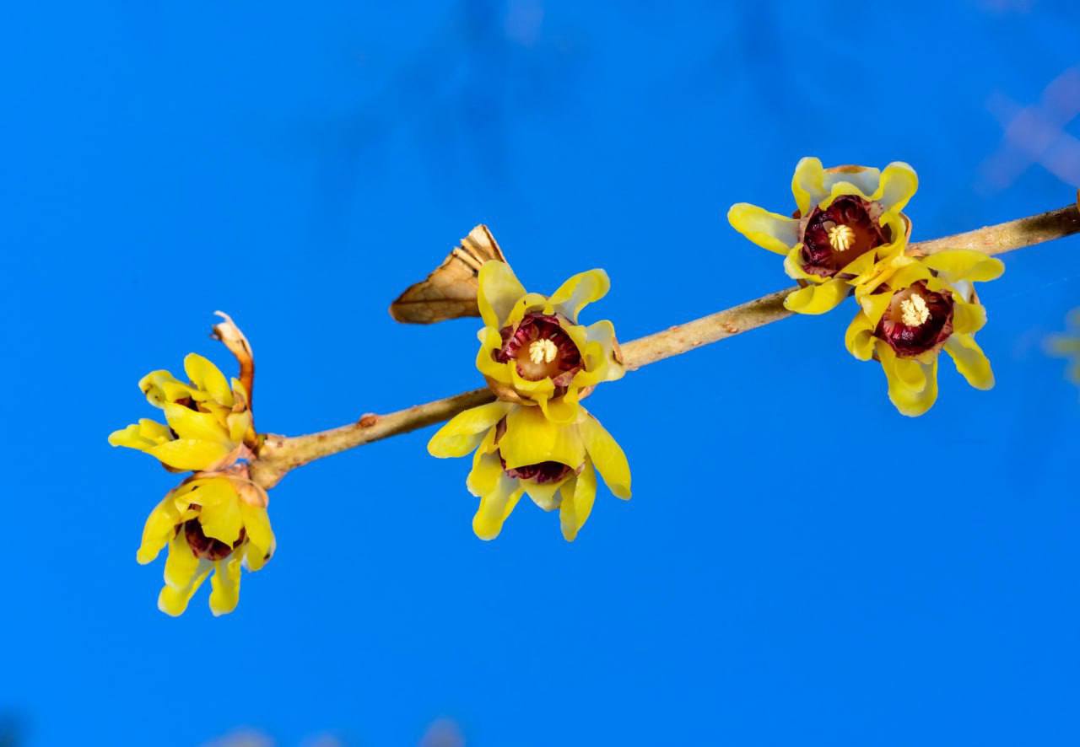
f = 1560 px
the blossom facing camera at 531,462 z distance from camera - 17 centimeters
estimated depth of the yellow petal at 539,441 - 17 centimeters
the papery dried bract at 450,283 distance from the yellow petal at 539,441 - 2 centimeters
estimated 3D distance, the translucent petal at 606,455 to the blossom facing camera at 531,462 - 1 centimeter
